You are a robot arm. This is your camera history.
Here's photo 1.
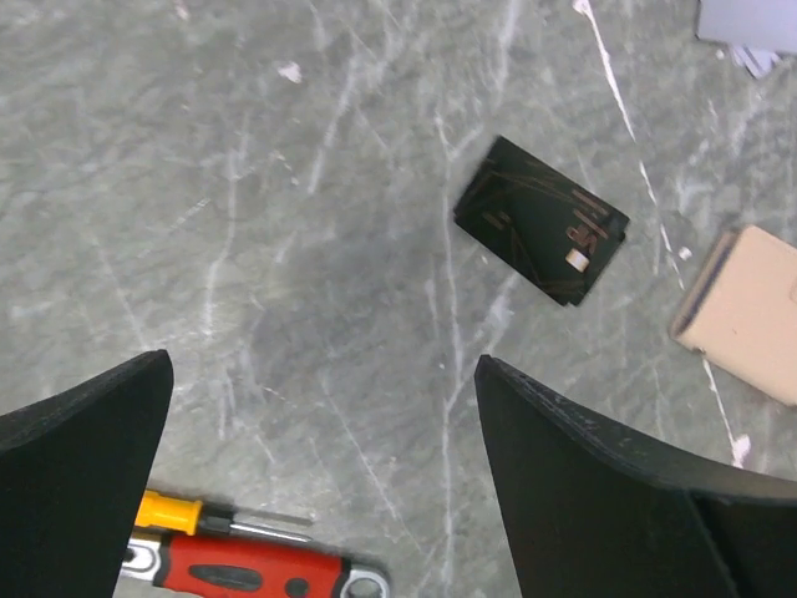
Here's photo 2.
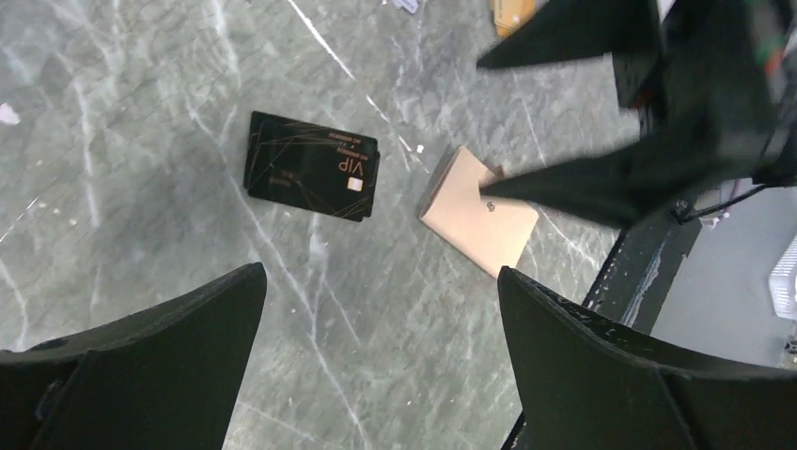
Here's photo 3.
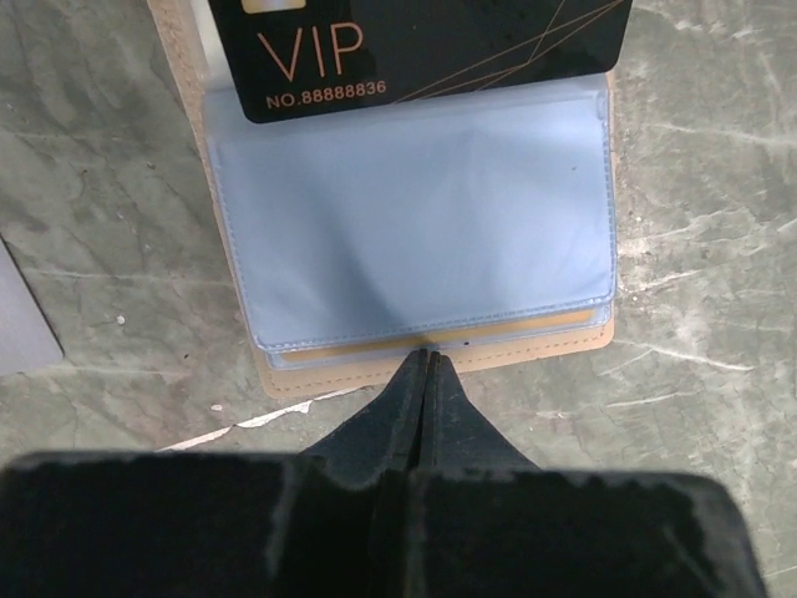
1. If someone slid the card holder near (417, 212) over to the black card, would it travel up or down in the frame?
Up
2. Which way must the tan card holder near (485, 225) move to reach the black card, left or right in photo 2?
Left
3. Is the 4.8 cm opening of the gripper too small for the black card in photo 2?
Yes
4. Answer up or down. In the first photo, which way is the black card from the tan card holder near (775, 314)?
Up
